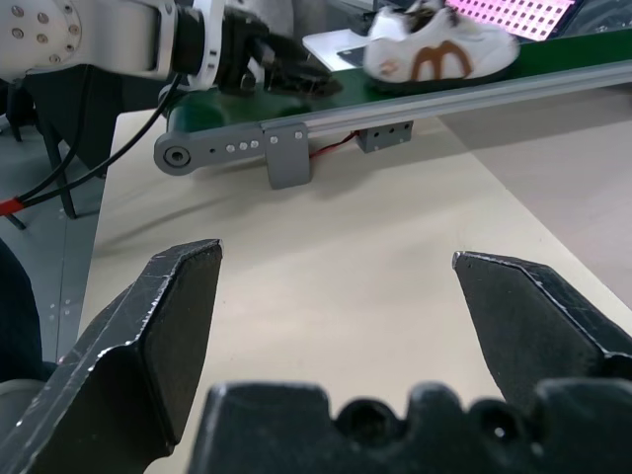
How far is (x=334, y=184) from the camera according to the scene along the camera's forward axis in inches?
15.14

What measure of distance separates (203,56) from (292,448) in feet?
1.023

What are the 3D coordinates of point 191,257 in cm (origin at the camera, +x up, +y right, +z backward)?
(-0.5, -2.5, -8.0)

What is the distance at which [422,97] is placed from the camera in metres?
0.375

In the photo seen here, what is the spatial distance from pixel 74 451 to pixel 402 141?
0.424 metres

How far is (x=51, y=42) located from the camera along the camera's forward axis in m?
0.243

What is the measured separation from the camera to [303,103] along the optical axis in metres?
0.368

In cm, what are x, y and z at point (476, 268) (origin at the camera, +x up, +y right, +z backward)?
(-0.8, 4.0, -9.4)

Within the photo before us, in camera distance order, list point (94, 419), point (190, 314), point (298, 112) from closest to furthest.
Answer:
point (94, 419)
point (190, 314)
point (298, 112)

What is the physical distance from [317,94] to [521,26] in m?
0.611

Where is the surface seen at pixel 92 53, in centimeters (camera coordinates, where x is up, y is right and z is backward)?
(12.3, -15.0, -26.4)

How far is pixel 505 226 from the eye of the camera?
336 millimetres

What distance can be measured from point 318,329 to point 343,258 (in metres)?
0.069

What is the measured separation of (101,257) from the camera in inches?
12.88

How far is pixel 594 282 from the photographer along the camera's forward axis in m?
0.285

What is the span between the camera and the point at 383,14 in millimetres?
387

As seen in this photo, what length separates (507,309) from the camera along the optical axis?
8.0cm

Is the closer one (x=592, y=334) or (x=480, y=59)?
(x=592, y=334)

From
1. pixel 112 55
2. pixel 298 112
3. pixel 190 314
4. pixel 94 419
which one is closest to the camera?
pixel 94 419

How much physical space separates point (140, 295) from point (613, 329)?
77 mm

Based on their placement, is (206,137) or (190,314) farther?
(206,137)

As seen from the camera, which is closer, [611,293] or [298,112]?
[611,293]

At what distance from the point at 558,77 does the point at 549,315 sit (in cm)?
43.4
